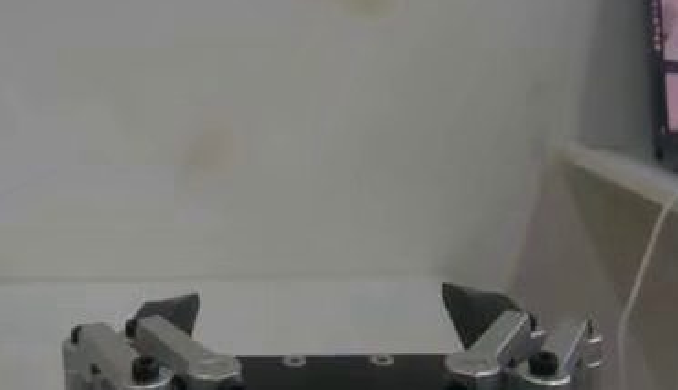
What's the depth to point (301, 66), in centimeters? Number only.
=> 60.8
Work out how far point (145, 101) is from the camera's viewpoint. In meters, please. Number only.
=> 0.586
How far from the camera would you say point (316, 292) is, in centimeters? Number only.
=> 64.1
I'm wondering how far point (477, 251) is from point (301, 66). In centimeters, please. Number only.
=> 29.6
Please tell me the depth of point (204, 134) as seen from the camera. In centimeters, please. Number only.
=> 60.8
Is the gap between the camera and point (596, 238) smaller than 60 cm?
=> no
